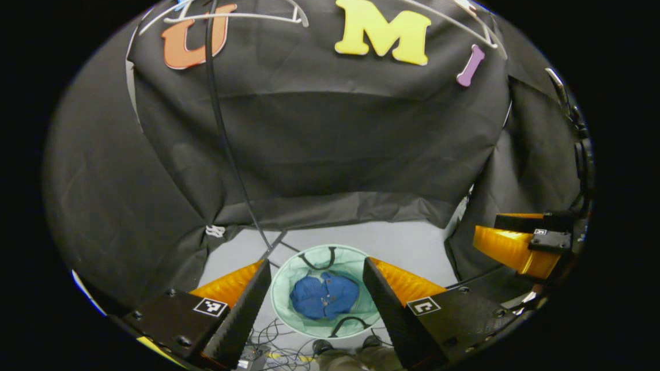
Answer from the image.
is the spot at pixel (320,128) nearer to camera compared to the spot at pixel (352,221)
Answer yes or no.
yes
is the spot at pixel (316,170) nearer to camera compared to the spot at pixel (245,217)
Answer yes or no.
yes
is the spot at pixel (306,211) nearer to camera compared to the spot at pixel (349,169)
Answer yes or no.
no
